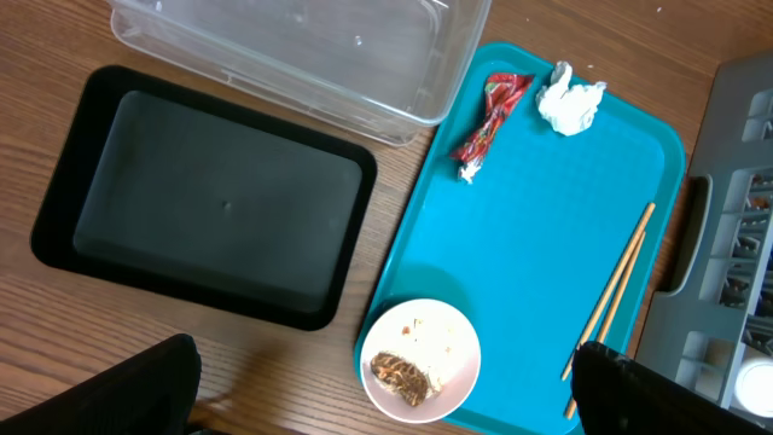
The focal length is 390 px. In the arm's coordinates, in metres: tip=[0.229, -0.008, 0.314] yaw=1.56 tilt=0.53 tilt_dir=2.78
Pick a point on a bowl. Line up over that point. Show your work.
Bowl: pixel (419, 313)
Going straight down, the gripper lands at: (325, 261)
Offset right in the picture ≈ 0.098 m
Offset up in the picture ≈ -0.053 m
Picture right, in the arm's axes = (cos(yaw), sin(yaw)) = (cos(1.56), sin(1.56)) = (0.011, 1.000)
Picture up, in the arm's axes = (-sin(yaw), cos(yaw)) = (-1.000, 0.011)
Move = offset right × picture right + offset up × picture up = 0.098 × (0.011, 1.000) + (-0.053) × (-1.000, 0.011) = (0.054, 0.097) m
Target = tip + move = (0.229, -0.008) + (0.054, 0.097) = (0.283, 0.089) m
Distance to move = √(0.054² + 0.097²) = 0.111 m
Lined up already (within 0.02 m)? 0.111 ≥ 0.02, so no
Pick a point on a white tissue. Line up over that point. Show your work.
White tissue: pixel (568, 106)
Going straight down, the gripper lands at: (325, 261)
Offset right in the picture ≈ 0.258 m
Offset up in the picture ≈ 0.171 m
Picture right, in the arm's axes = (cos(yaw), sin(yaw)) = (cos(1.56), sin(1.56)) = (0.011, 1.000)
Picture up, in the arm's axes = (-sin(yaw), cos(yaw)) = (-1.000, 0.011)
Move = offset right × picture right + offset up × picture up = 0.258 × (0.011, 1.000) + 0.171 × (-1.000, 0.011) = (-0.168, 0.260) m
Target = tip + move = (0.229, -0.008) + (-0.168, 0.260) = (0.061, 0.252) m
Distance to move = √((-0.168)² + 0.260²) = 0.310 m
Lined up already (within 0.02 m)? 0.310 ≥ 0.02, so no
